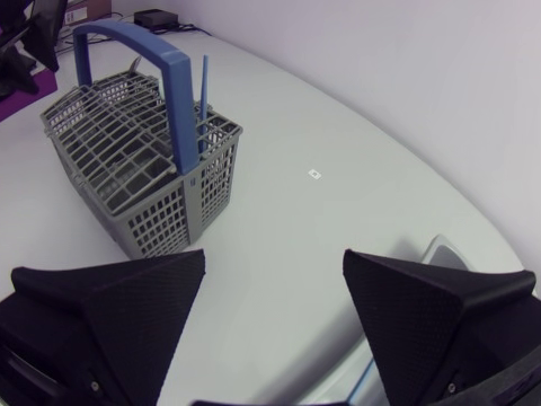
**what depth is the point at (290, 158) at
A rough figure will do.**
41 cm

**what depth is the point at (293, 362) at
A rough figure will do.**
22 cm

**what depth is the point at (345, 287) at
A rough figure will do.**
29 cm

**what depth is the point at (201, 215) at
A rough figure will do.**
26 cm

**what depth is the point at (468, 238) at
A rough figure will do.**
38 cm

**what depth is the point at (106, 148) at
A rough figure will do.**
18 cm

